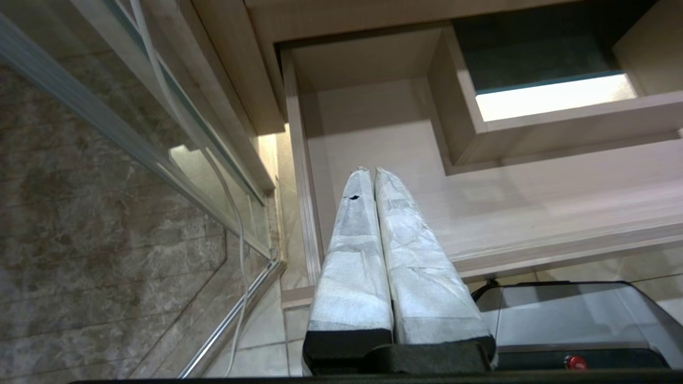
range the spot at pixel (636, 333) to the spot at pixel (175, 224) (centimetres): 92.5
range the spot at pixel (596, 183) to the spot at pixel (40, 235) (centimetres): 120.8
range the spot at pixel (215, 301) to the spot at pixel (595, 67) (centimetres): 96.8
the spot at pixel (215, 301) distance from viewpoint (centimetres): 76.5
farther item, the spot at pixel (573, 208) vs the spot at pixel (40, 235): spot at pixel (40, 235)
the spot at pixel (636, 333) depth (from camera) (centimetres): 51.5
